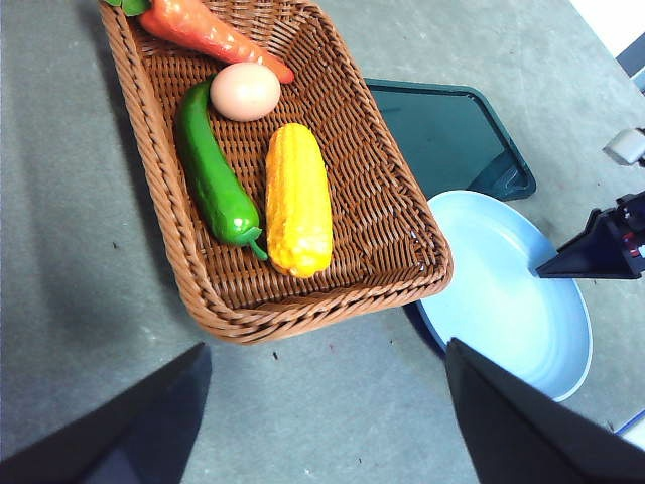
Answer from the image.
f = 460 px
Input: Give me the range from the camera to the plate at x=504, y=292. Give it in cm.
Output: 43.4 centimeters
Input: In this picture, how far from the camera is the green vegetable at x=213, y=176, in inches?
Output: 12.1 inches
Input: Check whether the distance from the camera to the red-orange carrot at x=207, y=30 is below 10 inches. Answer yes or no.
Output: No
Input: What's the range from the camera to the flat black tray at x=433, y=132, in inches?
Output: 20.3 inches
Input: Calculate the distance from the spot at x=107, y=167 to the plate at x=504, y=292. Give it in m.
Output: 0.354 meters
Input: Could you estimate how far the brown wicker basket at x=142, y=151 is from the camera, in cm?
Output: 26.6 centimeters
